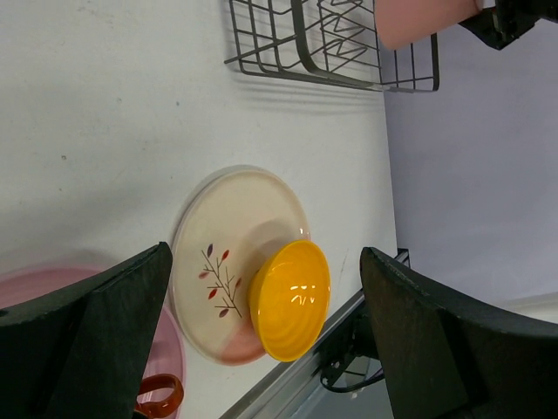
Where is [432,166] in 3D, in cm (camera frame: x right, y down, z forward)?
(31.8, -9.4, 70.0)

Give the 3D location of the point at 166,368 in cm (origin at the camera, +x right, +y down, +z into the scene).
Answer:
(-9.5, 13.5, 29.0)

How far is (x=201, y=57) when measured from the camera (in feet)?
1.092

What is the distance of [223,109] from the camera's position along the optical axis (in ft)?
1.166

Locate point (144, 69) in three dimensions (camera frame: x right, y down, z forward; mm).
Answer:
(-113, -121, 287)

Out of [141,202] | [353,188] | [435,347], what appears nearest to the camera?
[435,347]

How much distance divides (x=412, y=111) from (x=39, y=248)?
0.681m

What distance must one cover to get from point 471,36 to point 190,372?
0.695m

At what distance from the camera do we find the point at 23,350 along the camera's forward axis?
65 mm

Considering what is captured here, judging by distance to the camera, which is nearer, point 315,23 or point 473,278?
point 315,23

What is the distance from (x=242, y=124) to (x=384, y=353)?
30.8 cm

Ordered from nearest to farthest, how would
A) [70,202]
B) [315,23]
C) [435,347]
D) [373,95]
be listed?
[435,347], [70,202], [315,23], [373,95]

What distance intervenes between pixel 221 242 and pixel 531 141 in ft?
1.893

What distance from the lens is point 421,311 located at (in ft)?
0.281

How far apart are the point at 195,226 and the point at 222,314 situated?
9.7 cm

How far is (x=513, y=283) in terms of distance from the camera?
0.664m

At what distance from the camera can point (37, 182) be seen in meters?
0.228

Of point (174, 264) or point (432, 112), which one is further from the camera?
point (432, 112)

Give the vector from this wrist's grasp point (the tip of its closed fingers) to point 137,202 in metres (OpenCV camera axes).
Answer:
(-0.111, -0.026, 0.134)

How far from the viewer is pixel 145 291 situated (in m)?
0.122

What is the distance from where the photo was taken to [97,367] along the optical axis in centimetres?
9.0

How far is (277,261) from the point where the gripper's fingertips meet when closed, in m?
0.221

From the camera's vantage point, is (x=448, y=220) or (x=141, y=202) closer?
(x=141, y=202)

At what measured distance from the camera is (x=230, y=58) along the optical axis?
362mm

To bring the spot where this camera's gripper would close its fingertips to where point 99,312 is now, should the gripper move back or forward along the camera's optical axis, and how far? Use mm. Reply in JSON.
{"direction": "back", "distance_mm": 58}

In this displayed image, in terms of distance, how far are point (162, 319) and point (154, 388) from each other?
5.2 centimetres

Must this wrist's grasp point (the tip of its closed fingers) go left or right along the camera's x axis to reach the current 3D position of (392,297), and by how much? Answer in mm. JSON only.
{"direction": "right", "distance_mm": 42}
